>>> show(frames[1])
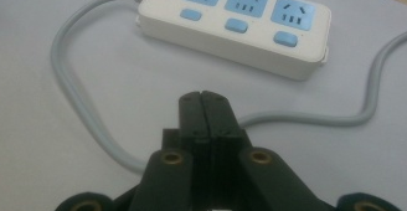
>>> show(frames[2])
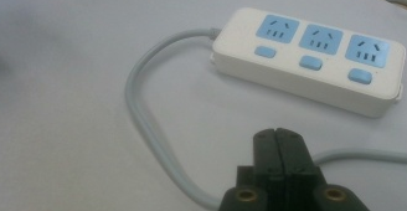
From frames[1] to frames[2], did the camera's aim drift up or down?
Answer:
up
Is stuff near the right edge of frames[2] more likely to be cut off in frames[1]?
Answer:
no
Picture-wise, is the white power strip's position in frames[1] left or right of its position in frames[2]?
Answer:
left
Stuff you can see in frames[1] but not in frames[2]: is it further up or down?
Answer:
down
